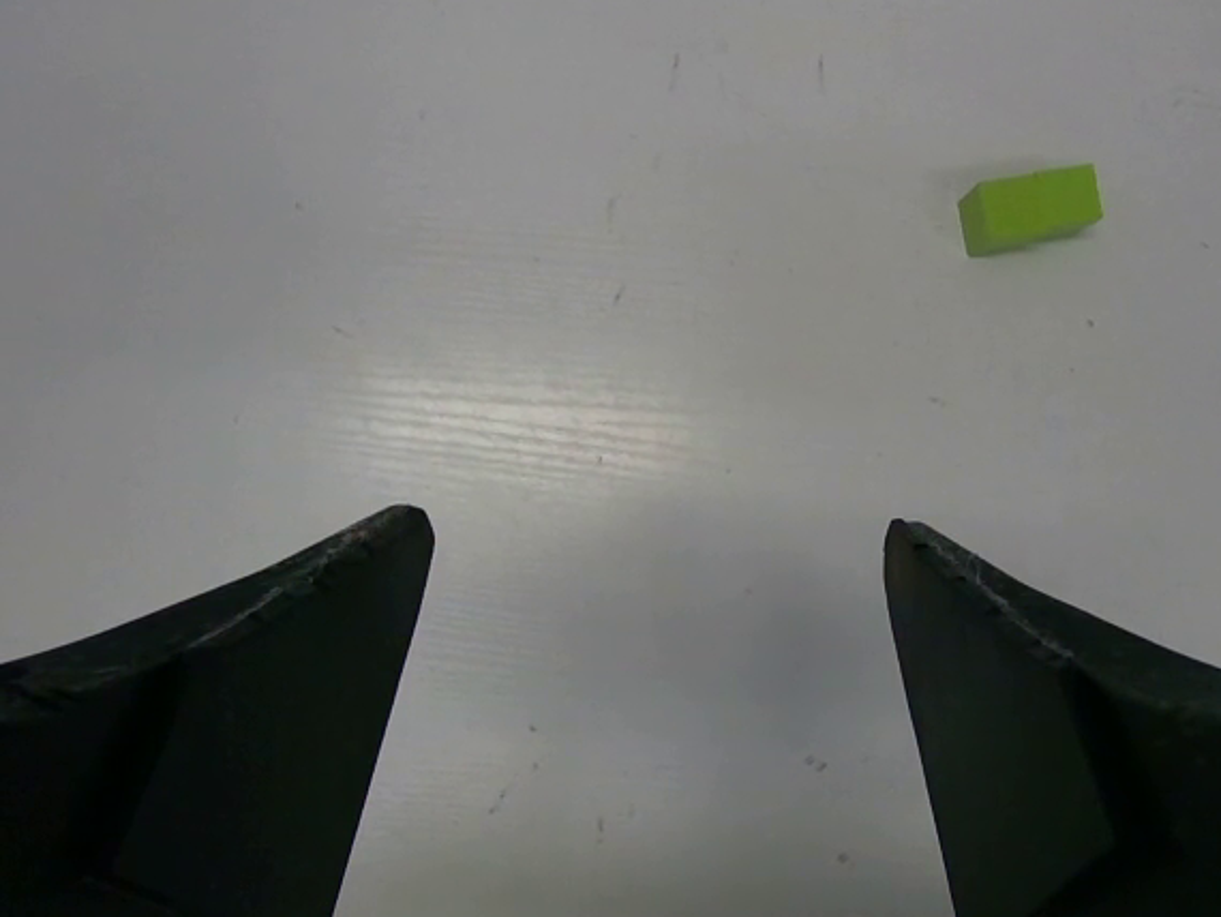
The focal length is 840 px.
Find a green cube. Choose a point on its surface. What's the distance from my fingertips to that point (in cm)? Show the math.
Where the fingertips would meet: pixel (651, 532), depth ≈ 14.9 cm
Green cube: pixel (1050, 204), depth ≈ 34.4 cm
Forward = object depth − fingertip depth = 34.4 − 14.9 = 19.5 cm
Right of the fingertips ≈ 15.6 cm
Down from the fingertips ≈ -11.3 cm
Straight-line distance = √(forward² + right² + down²) = √(19.5² + 15.6² + (-11.3)²) = 27.4 cm
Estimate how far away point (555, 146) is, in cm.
36.1
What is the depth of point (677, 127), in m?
0.365
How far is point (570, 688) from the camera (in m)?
0.346
